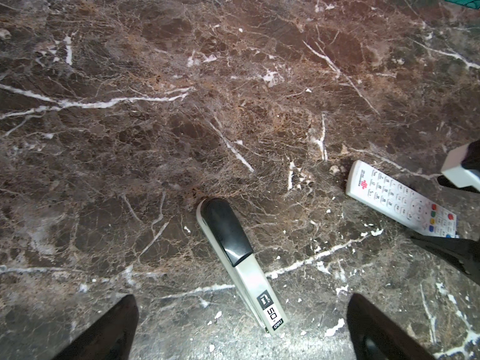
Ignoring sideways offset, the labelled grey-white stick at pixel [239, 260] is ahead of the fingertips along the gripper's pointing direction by 0.092 meters.
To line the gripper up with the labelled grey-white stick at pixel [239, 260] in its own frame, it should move 0.001 meters to the right and 0.067 meters down.
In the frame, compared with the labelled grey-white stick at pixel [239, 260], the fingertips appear lower.
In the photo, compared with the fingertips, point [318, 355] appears lower.
